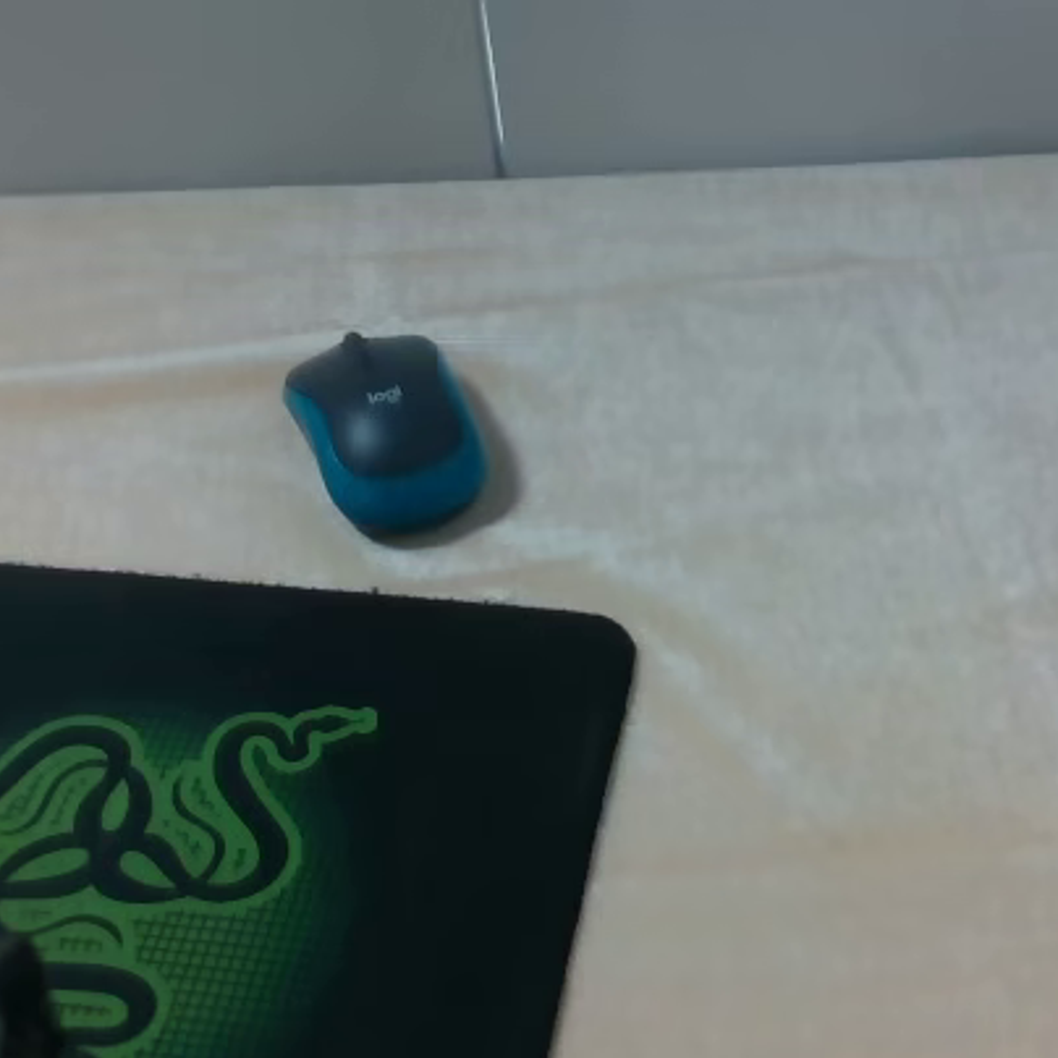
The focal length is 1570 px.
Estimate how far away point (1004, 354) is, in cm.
57.0
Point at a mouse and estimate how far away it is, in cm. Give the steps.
Location: (381, 407)
Edge pixels: (320, 463), (464, 395)
Span in the image = sqrt((464 - 320)^2 + (463 - 395)^2) = 159 px
Physical span ≈ 5.4 cm
Depth = focal length * physical span / span in the image = 1570 * 5.4 / 159 = 53.3 cm
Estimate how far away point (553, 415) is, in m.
0.563
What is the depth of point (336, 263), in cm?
63.0
